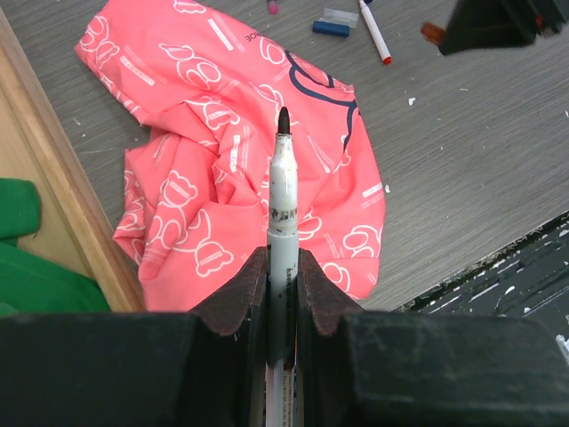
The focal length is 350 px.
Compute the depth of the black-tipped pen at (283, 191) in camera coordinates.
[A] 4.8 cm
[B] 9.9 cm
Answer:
[B]
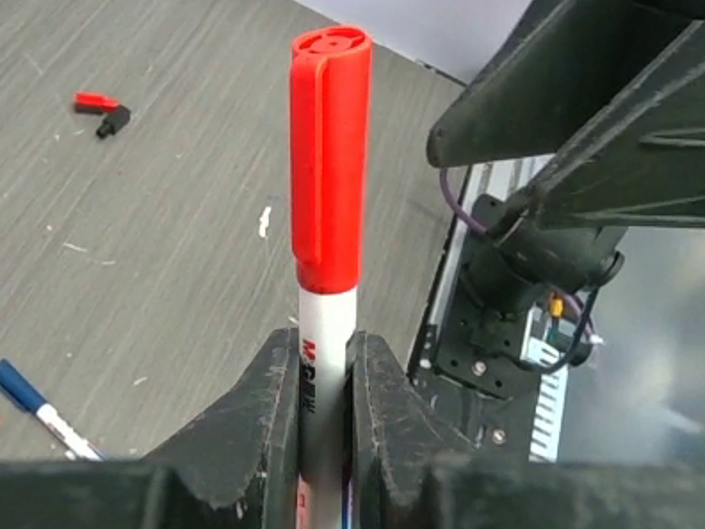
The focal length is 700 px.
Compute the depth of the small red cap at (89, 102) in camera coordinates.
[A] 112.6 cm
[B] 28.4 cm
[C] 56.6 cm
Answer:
[C]
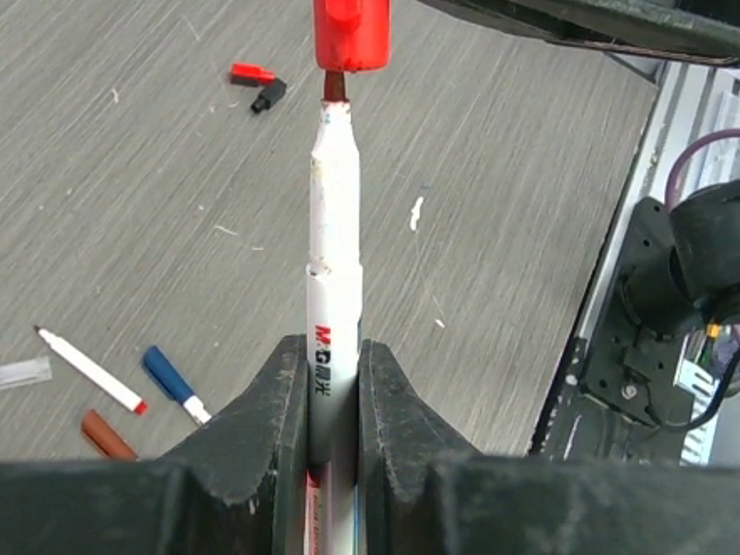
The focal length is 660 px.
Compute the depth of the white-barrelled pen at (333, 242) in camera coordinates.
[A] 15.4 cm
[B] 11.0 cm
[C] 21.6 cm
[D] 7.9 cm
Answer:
[B]
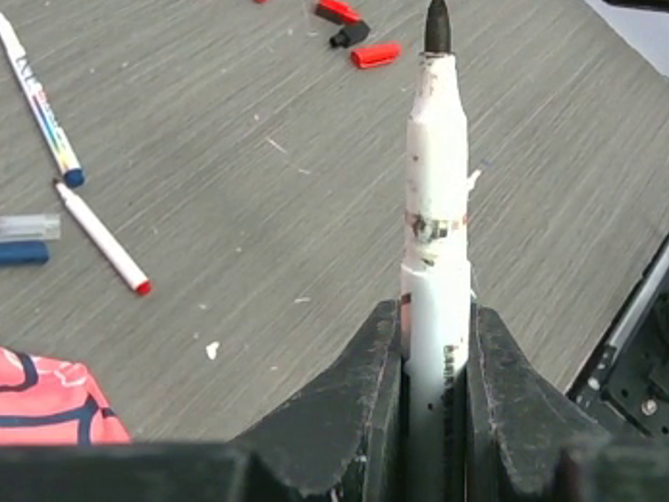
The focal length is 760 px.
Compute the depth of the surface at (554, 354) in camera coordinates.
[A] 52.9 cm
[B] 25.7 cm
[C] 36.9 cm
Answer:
[A]
